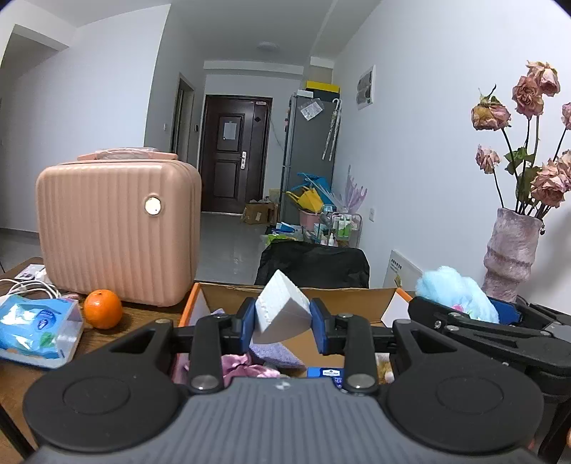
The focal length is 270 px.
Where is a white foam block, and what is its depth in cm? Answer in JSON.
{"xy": [282, 309], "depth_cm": 12.5}
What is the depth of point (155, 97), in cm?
220.8
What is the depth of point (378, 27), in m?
1.570
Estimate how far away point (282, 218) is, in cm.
306.9
